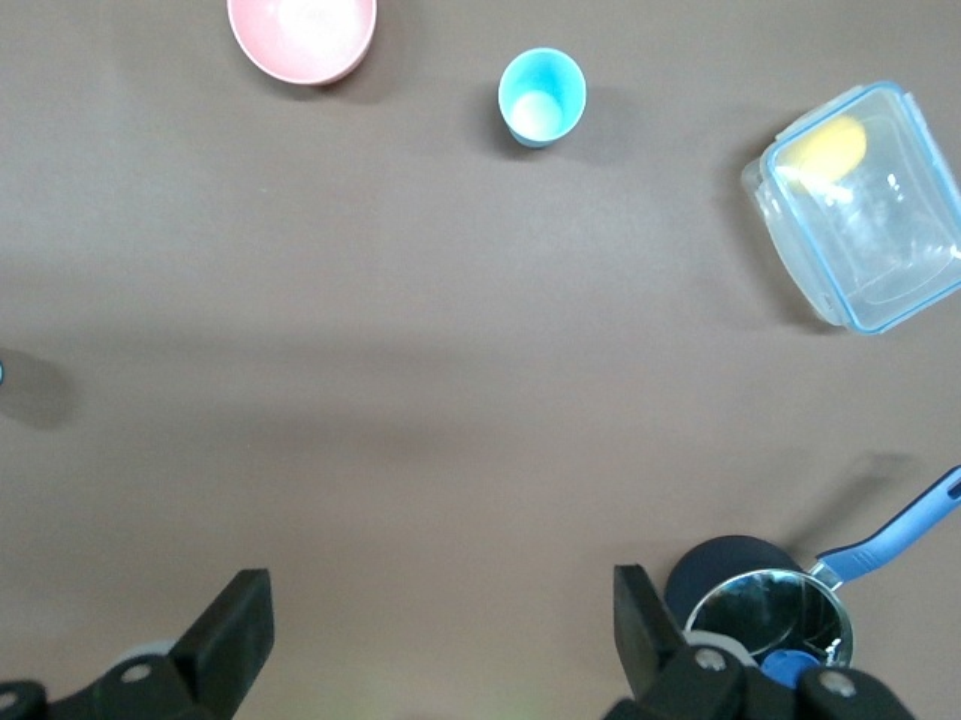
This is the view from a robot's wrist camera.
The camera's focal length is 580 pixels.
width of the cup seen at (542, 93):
3.1 inches
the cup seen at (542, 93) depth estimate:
21.8 inches
